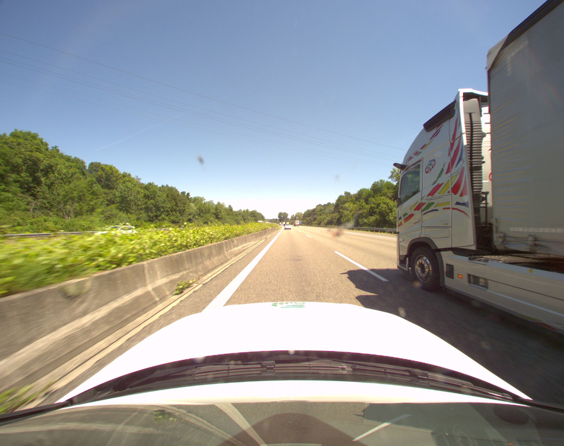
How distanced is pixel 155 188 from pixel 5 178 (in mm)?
22803

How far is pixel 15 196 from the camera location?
33.1m

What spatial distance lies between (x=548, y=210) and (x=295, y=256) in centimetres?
815

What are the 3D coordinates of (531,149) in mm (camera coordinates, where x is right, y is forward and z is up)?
(3313, 2845, 955)

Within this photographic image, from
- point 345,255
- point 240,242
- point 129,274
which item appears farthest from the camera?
point 240,242

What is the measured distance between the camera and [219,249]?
8319mm

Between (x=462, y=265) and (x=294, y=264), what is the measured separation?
5.19 metres

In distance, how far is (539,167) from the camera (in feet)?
9.24

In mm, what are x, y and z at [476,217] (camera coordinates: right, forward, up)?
(3102, 3441, 71)

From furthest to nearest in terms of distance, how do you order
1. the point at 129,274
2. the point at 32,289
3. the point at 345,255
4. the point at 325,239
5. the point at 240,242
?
the point at 325,239 > the point at 240,242 > the point at 345,255 > the point at 129,274 > the point at 32,289

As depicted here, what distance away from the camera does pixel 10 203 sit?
100 feet

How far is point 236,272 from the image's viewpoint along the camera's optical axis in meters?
6.82

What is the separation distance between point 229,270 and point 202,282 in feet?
4.74

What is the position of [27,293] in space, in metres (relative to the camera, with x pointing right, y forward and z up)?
(-2.79, 2.28, -0.77)

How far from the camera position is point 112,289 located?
3.30m

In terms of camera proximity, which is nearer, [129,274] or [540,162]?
[540,162]

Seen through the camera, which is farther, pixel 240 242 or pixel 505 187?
pixel 240 242

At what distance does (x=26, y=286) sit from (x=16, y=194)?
166 ft

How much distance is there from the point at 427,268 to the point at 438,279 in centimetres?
49

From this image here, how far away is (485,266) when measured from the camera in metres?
3.27

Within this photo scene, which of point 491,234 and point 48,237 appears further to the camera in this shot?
point 48,237

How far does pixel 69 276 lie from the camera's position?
2.86 m

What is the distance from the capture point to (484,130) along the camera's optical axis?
3.28m
